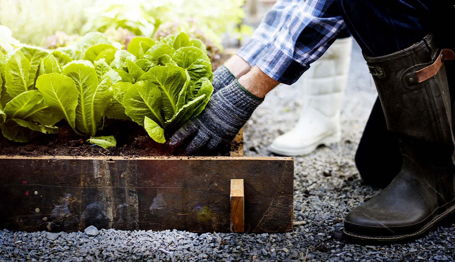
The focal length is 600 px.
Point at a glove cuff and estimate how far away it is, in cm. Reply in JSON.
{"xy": [238, 100], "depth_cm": 130.5}
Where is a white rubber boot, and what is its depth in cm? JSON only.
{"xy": [319, 103], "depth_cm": 196.5}
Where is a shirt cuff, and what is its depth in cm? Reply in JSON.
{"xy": [280, 66], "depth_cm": 128.7}
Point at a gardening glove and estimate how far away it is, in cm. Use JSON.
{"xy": [217, 121], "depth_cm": 131.2}
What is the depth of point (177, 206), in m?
1.287
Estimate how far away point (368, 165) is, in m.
1.576
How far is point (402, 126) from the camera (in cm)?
129.2
